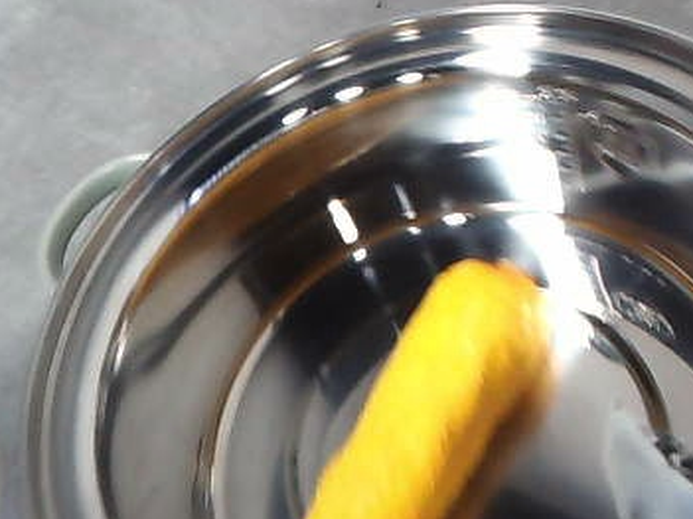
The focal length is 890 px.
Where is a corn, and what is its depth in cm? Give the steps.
Location: (472, 350)
Edges: (361, 416), (466, 482)
Size in the image = sqrt((466 - 361)**2 + (482 - 416)**2) = 124 px
Actual size ~ 3.9 cm
Depth = focal length * actual size / size in the image = 890 * 3.9 / 124 = 28.0 cm
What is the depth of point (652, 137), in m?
0.269
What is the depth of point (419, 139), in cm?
32.0
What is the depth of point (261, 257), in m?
0.341
